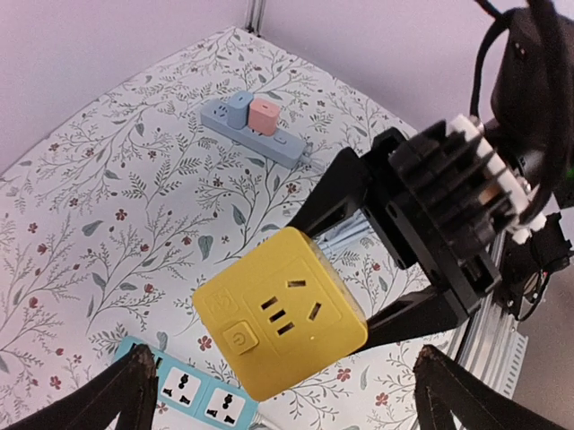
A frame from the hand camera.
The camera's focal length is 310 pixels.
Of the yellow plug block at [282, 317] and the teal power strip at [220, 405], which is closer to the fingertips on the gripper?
The yellow plug block
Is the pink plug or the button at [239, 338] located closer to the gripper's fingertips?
The button
